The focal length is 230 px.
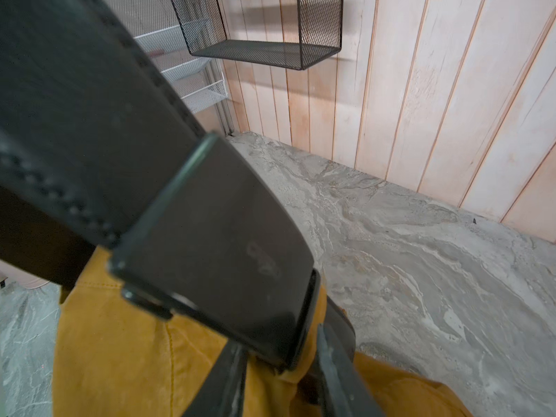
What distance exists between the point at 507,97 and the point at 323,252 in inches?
13.71

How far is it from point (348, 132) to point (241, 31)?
356 mm

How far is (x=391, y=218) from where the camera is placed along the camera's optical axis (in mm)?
450

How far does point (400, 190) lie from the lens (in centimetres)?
49.7

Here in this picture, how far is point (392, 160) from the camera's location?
49.6 cm

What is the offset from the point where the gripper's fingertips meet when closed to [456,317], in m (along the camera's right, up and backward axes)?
(0.245, -0.092, -0.222)

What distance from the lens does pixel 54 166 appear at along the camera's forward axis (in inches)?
1.82

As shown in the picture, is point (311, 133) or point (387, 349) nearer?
point (387, 349)

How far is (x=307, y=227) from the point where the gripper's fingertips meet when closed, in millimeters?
382

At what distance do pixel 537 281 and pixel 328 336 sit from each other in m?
0.441

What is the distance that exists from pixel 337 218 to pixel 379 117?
21.1 cm

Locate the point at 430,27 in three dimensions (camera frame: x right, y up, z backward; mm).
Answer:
(229, 254, -339)

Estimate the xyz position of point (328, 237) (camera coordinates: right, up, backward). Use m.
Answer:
(0.098, -0.052, -0.446)

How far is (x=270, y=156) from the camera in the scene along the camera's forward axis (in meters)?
0.672

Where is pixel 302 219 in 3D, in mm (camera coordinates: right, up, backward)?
(51, -22, -489)

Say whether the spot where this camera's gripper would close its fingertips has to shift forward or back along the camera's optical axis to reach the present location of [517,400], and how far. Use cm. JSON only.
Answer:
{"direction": "forward", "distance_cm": 15.8}

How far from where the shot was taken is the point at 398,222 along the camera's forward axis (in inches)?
17.34

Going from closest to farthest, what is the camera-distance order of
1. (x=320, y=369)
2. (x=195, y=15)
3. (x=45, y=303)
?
(x=320, y=369) < (x=45, y=303) < (x=195, y=15)

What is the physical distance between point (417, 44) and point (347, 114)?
0.173 meters

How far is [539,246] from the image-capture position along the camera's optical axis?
363 mm

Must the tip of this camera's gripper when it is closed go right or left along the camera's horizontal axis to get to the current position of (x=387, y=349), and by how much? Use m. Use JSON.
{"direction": "right", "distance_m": 0.143}

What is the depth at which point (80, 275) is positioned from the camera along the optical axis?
0.156m

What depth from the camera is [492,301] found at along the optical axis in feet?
1.058

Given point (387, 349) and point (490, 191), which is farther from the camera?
point (490, 191)

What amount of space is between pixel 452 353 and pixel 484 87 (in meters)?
0.353

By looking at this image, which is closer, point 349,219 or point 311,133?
point 349,219

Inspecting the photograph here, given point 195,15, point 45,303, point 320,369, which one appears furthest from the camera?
point 195,15
